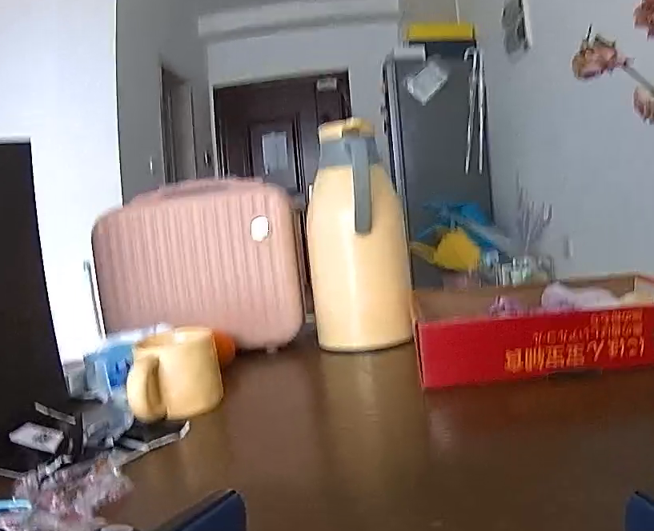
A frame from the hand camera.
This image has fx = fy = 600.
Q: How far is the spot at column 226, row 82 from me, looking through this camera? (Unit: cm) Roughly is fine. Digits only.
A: 496
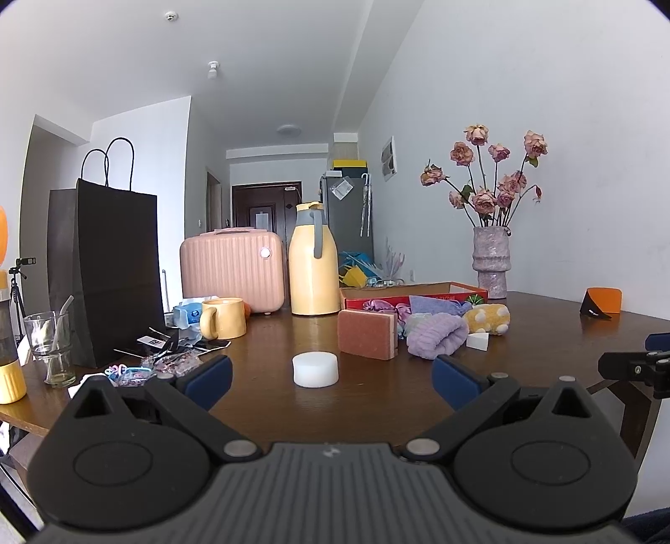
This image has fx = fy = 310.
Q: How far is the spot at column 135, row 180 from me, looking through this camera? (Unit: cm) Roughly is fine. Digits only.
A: 263
